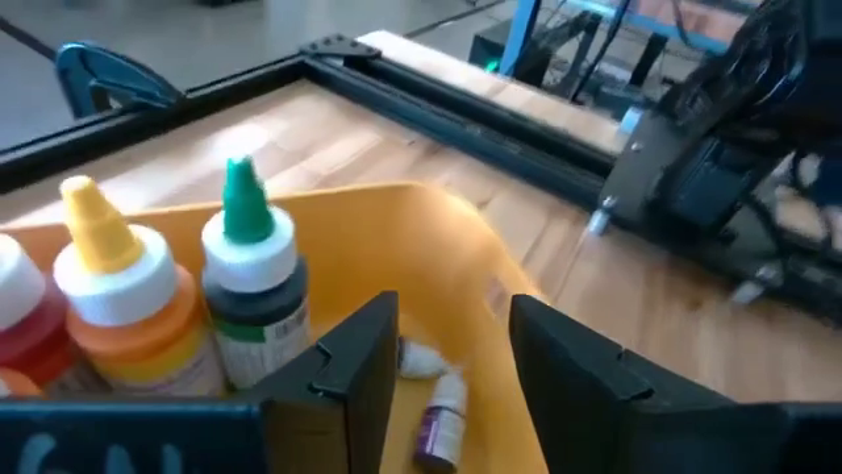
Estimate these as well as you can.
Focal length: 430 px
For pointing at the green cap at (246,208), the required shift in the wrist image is up.
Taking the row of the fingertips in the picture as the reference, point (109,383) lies below it.
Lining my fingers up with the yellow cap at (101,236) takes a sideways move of 9.2cm to the left.
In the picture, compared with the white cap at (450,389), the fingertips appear higher.
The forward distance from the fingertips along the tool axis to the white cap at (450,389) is 6.3cm.
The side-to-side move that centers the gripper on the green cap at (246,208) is 6.2cm to the left.
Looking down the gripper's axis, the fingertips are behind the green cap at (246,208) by 2.4cm.
